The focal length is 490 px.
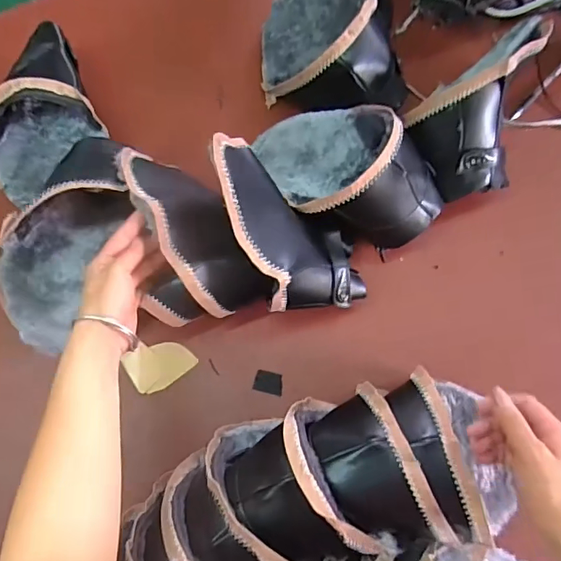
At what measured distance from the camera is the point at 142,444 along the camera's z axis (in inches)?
26.32

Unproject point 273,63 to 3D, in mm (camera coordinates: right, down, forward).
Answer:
(-12, -327, 767)

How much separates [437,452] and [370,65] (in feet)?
1.613

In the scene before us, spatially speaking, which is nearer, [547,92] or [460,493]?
[460,493]

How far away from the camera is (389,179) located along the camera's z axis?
59.5 centimetres

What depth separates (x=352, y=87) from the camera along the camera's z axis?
0.694 m

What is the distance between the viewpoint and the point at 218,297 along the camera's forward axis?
0.586 m

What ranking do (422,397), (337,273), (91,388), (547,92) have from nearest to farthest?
(91,388)
(422,397)
(337,273)
(547,92)

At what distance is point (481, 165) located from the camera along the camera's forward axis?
665 millimetres

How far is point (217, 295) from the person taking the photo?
1.911 feet

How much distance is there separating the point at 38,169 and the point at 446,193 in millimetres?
587

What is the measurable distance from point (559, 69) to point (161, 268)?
26.64 inches

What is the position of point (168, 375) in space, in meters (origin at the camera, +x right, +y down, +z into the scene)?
(-0.154, 0.130, 0.655)

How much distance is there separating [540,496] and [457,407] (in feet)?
0.623

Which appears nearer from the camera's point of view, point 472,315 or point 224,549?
point 224,549

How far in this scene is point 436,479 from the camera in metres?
0.493

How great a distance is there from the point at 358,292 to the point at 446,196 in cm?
18.2

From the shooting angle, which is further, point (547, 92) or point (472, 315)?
point (547, 92)

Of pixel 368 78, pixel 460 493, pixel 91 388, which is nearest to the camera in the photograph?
pixel 91 388

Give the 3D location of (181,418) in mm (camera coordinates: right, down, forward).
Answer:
(-151, 211, 724)

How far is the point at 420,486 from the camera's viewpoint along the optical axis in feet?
1.553

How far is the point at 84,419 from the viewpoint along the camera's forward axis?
0.427 metres

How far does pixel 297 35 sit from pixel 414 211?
350 mm
